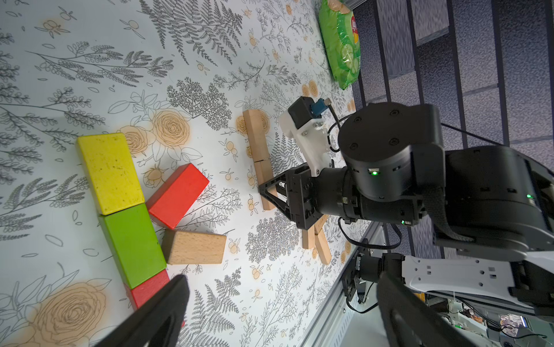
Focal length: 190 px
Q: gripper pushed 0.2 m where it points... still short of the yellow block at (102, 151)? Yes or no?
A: no
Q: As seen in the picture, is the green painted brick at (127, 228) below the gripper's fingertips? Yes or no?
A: no
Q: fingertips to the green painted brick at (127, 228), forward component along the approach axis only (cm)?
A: about 6.2 cm
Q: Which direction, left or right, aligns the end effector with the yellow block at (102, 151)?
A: left
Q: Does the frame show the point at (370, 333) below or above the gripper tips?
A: below
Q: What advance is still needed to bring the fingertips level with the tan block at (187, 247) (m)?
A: about 0.080 m
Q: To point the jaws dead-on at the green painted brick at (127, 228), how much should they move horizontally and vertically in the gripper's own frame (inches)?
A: left 5.0 in, down 0.9 in
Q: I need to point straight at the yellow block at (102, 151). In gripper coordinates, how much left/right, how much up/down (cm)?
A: left 14.0 cm, up 3.3 cm
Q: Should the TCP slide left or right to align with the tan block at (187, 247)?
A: left
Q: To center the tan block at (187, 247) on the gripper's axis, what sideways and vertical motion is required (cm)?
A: left 9.3 cm, down 6.4 cm
